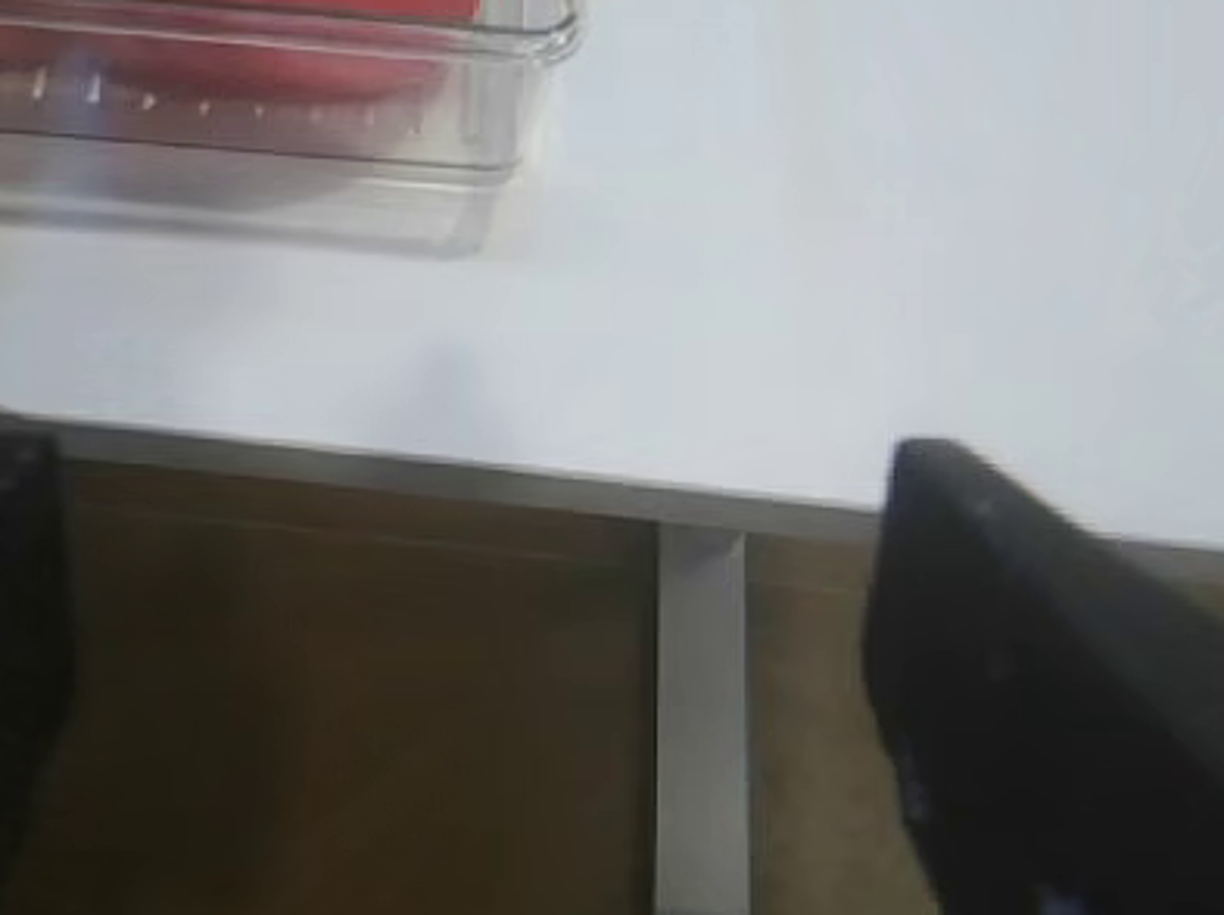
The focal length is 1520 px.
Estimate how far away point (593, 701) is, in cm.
112.1
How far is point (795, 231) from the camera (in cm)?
31.0
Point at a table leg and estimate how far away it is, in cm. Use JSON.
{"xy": [699, 754], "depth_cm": 109.3}
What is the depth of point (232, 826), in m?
1.057
